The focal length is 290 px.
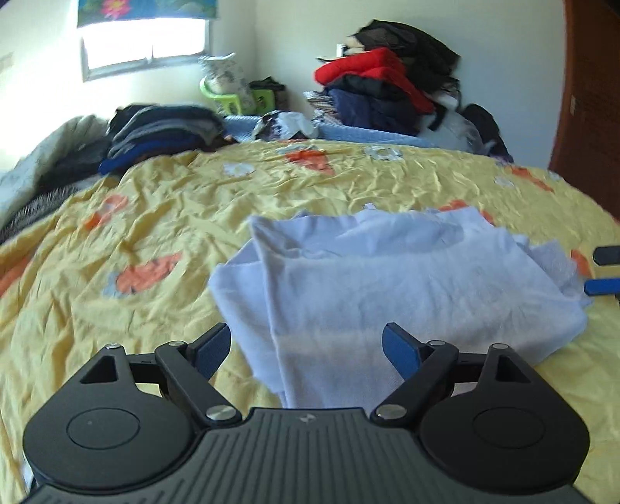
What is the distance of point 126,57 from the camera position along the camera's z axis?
1.330 m

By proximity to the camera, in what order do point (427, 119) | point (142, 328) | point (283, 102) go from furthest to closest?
point (283, 102) > point (427, 119) > point (142, 328)

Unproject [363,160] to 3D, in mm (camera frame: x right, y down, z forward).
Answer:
(114, -199, 557)

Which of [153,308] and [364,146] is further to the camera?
[364,146]

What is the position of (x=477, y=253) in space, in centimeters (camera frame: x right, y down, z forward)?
(19.1, -0.5, 28.4)

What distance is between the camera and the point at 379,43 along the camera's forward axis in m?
1.301

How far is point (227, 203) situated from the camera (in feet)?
1.255

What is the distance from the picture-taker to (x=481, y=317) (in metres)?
0.209

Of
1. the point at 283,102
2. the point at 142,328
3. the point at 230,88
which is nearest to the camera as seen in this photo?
the point at 142,328

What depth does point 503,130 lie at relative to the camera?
1.586 meters

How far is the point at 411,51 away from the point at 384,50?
0.244 m

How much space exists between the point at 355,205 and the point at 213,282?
20.6 centimetres

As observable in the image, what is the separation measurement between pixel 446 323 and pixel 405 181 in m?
0.340

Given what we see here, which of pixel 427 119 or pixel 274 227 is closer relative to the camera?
pixel 274 227

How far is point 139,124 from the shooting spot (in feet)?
1.758

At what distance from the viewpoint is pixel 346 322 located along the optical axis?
0.214 meters

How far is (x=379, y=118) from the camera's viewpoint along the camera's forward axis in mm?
1339

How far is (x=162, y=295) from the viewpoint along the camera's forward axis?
24.0cm

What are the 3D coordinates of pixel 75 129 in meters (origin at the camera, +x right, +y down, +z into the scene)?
(-0.772, -0.430, 0.662)

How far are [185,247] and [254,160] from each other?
1.005 ft

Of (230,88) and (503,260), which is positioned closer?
(503,260)

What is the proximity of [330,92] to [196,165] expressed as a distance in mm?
1242

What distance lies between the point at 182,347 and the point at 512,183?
2.321 feet
